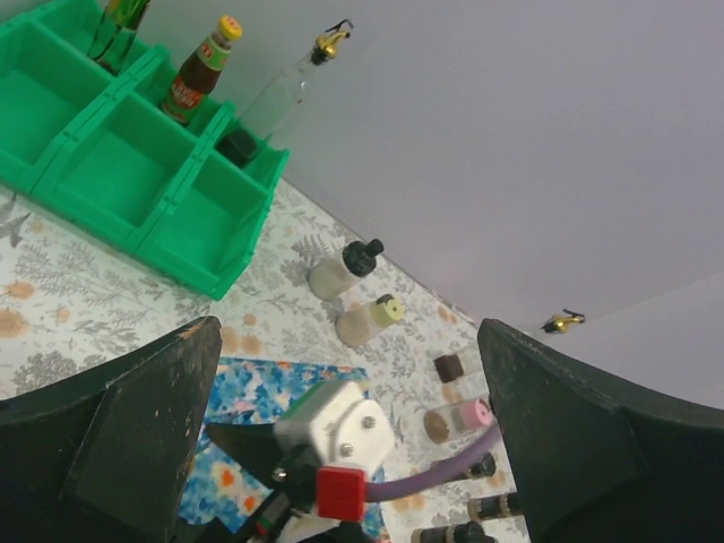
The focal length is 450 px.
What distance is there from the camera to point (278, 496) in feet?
0.717

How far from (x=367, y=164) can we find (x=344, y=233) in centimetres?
14.8

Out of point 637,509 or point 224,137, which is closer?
point 637,509

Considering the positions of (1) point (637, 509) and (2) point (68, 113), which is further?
(2) point (68, 113)

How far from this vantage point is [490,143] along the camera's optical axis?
77.8cm

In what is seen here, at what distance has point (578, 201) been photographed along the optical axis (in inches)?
33.32

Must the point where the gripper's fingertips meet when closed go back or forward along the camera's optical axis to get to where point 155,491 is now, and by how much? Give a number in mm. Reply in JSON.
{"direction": "back", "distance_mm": 46}

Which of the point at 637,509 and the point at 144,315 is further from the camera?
the point at 144,315

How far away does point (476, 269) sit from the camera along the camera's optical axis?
3.297ft

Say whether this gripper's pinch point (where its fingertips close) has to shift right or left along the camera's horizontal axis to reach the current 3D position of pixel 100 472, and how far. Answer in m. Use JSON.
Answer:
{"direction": "left", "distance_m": 0.045}

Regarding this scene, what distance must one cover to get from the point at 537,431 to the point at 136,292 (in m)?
0.535

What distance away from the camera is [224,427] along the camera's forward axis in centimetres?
32.0

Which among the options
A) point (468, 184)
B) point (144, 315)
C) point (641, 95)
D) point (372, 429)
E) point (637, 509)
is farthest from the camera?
point (468, 184)

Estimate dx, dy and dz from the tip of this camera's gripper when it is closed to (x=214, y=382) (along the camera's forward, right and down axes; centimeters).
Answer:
(39.3, -16.9, 11.4)

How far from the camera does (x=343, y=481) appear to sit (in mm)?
171

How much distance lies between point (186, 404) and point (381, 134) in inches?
28.84

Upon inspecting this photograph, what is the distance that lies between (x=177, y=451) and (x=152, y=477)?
0.014m

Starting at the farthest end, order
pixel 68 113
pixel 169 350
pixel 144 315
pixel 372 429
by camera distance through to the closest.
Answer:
pixel 68 113, pixel 144 315, pixel 372 429, pixel 169 350

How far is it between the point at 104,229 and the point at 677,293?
110.2 cm

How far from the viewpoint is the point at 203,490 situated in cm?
46.2

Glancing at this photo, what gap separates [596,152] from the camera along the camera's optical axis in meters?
0.771

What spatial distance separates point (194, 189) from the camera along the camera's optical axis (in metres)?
0.666

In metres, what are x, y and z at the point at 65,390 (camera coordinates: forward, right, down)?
(0.086, -0.056, 0.023)

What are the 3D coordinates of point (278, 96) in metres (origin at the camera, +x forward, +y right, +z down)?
(0.653, -0.110, -0.264)

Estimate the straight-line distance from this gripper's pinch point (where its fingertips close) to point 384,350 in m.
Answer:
0.685

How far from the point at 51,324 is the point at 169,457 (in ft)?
1.449

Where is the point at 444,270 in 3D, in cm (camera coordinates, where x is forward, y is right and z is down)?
(101.9, 20.8, -1.1)
